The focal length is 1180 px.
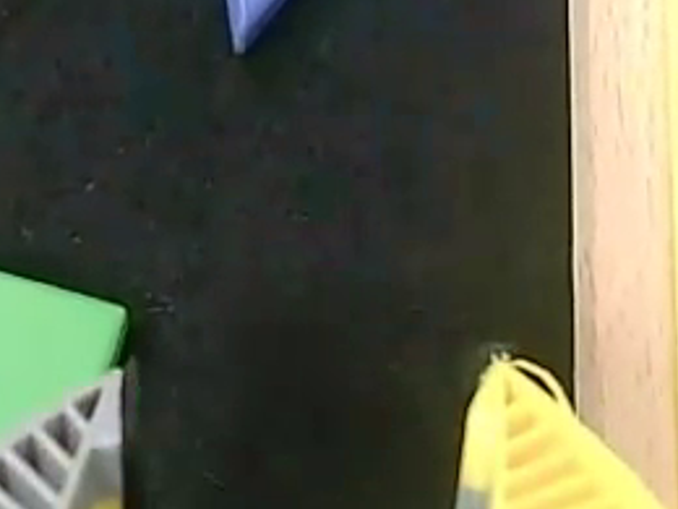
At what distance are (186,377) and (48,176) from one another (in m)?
0.033

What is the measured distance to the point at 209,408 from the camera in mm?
155

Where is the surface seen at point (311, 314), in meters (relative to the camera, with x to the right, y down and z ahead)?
(-0.004, 0.008, 0.159)

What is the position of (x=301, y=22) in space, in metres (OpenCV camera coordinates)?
(-0.005, -0.033, 0.166)

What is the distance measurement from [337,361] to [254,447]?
16mm

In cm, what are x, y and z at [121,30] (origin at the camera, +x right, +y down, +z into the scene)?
(-3.0, -3.1, 16.3)

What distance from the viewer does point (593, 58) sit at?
0.537ft

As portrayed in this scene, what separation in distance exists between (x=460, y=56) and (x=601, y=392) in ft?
0.161

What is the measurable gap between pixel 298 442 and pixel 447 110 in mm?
50

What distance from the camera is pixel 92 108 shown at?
0.527ft

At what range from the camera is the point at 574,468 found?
4.87 inches

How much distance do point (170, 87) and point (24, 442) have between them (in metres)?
0.064

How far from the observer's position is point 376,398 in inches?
6.20

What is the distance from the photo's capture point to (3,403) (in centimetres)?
14.3

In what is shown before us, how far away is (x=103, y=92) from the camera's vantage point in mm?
161

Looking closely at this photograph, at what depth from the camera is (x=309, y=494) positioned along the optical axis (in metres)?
0.154

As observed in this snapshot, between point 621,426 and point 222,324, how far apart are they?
5.2 cm

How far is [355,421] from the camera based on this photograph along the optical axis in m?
0.157
